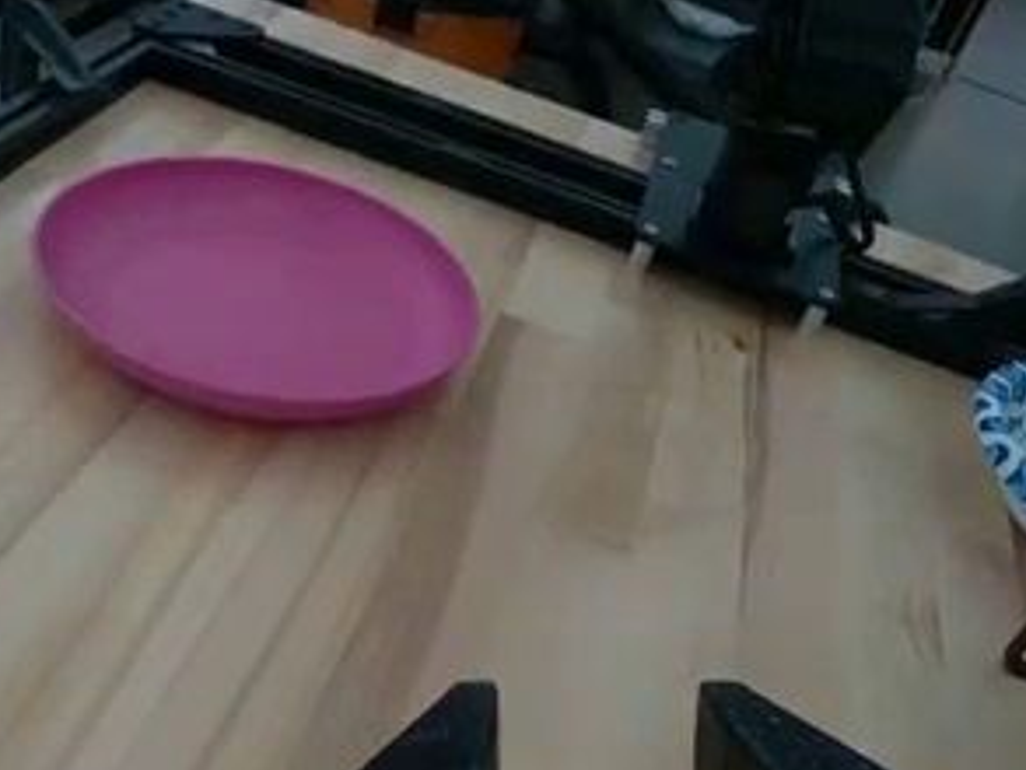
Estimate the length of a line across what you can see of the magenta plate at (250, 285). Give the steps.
True size ≈ 19.0 cm
Opposite edges: (47, 288), (470, 288)
Size in the image = 470 - 47 = 423 px
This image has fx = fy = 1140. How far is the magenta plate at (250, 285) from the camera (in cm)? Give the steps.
Depth = focal length · true size / size in the image = 1140 · 19.0 / 423 = 51.2 cm
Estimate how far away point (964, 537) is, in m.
0.552
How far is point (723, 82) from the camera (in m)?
0.625
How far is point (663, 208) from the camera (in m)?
0.664
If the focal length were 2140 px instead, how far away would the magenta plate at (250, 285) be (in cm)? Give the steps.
Depth = focal length · true size / size in the image = 2140 · 19.0 / 423 = 96.1 cm
